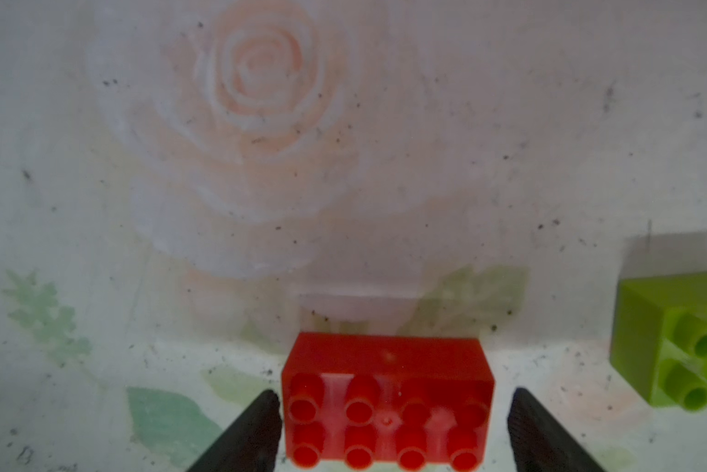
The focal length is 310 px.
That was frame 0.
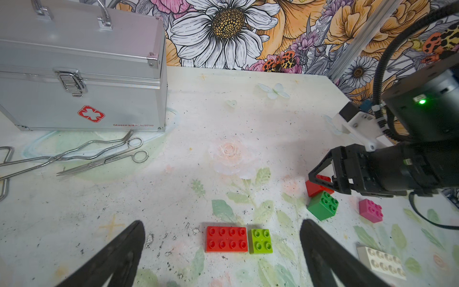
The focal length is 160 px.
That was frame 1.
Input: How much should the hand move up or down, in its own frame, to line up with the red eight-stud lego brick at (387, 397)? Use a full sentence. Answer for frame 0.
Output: Viewed through the wrist-mounted camera, the red eight-stud lego brick at (387, 397) is displaced vertically from the gripper's boresight by 0.5 centimetres up.
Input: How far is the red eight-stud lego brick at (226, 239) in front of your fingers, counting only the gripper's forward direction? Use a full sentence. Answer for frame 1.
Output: Depth-wise, along the approach, the red eight-stud lego brick at (226, 239) lies in front of the fingers by 9.1 centimetres.
